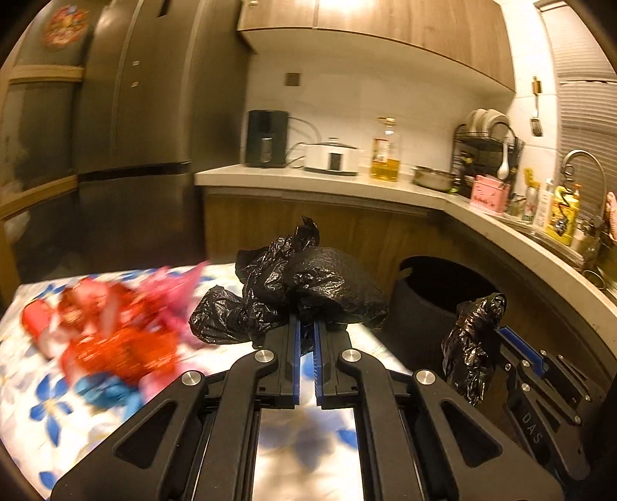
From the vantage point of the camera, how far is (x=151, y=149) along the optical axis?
674 millimetres

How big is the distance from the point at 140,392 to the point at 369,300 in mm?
233

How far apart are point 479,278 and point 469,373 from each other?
1.274 feet

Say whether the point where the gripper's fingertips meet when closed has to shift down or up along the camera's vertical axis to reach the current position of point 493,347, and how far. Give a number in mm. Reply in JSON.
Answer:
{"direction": "down", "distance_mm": 33}

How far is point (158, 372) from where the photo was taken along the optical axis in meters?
0.171

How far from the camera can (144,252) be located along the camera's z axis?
33.33 inches

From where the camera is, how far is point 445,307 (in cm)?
46.8

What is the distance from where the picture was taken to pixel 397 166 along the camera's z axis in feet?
3.641

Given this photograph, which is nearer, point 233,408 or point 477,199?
point 233,408

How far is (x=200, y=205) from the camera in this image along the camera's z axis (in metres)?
0.904

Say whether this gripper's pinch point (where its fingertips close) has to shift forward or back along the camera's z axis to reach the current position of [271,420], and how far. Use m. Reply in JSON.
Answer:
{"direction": "forward", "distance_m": 0.069}

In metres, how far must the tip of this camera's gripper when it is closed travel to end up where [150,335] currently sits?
0.150

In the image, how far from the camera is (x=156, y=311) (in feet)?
0.787

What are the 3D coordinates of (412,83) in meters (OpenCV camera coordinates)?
(0.647, -1.038, 1.091)

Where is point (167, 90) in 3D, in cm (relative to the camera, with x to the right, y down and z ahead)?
(-49.1, -57.0, 58.5)

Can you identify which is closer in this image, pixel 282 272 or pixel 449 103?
pixel 282 272

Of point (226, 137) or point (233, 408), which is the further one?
point (226, 137)

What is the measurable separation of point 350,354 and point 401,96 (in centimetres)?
154.5

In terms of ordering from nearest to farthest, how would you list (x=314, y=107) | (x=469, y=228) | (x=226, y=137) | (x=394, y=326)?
(x=394, y=326) → (x=469, y=228) → (x=226, y=137) → (x=314, y=107)

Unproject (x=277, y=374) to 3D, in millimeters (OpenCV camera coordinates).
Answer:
(-10, 41, 73)

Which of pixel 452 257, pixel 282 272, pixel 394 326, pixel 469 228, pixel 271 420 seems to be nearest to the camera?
pixel 282 272

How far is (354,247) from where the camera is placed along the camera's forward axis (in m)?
0.935

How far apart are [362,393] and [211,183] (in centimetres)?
91.9

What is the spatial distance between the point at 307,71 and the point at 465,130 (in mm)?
1004

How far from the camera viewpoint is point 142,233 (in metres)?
0.811

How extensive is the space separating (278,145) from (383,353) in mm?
1061

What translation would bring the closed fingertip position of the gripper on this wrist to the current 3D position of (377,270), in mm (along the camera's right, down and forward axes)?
(296, 40, 842)
